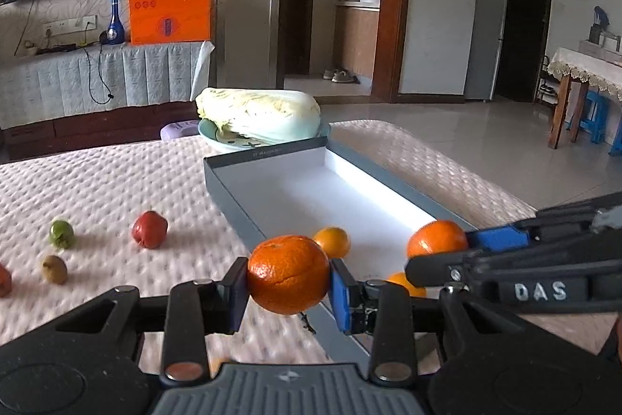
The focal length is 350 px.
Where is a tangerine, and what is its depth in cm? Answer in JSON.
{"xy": [289, 270], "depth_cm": 13.2}
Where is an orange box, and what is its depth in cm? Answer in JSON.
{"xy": [171, 3], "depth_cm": 148.7}
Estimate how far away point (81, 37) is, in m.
1.720
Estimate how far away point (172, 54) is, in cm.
160.0
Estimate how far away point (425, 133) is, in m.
2.234
